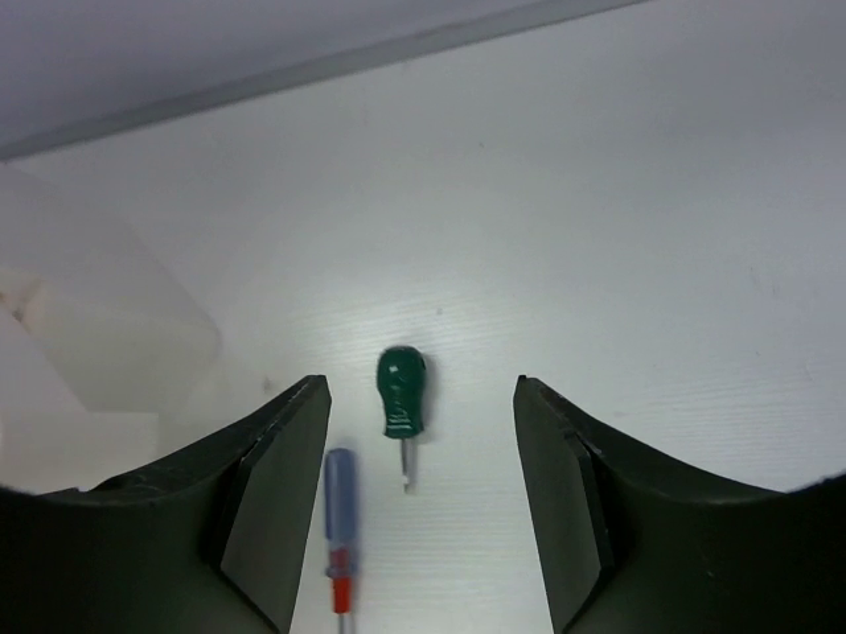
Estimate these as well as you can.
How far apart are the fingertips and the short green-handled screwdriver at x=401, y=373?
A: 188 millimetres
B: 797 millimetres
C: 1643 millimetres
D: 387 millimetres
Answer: A
